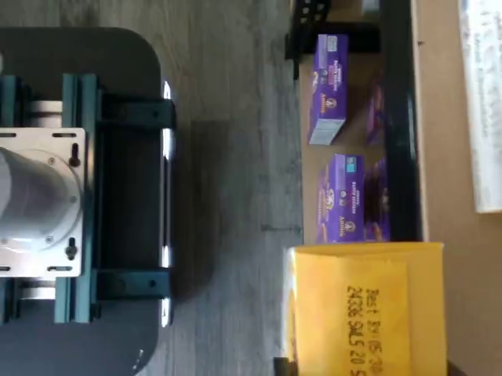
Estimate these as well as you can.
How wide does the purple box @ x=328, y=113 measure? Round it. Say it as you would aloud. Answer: Six centimetres
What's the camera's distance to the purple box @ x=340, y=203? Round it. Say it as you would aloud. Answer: Seventy-three centimetres
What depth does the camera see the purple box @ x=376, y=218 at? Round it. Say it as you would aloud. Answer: Eighty-three centimetres
